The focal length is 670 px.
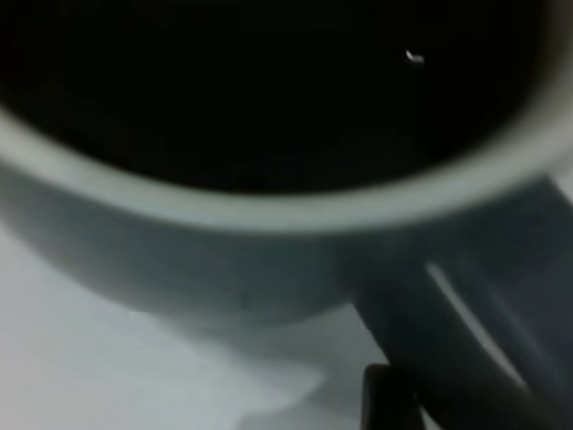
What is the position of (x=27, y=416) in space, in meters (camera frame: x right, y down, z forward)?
(-0.053, 0.042, 0.137)

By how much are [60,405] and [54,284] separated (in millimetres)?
25

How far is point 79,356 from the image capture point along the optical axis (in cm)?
14.1

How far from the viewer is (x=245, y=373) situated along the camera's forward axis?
14.4 centimetres

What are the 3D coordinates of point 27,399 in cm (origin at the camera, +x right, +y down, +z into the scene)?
(-5.4, 3.8, 13.8)

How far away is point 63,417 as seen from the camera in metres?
0.138

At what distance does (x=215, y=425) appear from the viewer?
0.142 m

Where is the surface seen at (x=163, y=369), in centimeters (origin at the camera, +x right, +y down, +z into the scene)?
(-2.6, 3.3, 14.3)

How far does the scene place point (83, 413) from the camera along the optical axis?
5.47 inches

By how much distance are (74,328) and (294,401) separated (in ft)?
0.163

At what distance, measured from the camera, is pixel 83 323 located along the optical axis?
0.466 feet

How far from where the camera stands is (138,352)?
14.3 centimetres

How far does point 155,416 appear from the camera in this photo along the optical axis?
0.141 m

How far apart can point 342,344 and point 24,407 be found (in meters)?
0.068

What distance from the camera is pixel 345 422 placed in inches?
5.75

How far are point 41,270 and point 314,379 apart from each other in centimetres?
6.3

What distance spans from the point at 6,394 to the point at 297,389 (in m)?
0.061
